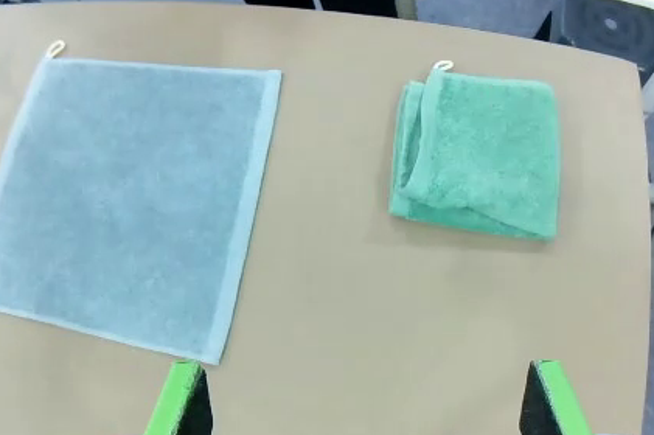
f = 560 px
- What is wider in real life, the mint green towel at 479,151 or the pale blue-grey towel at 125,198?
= pale blue-grey towel
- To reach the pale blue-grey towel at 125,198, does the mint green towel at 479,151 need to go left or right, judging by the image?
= left
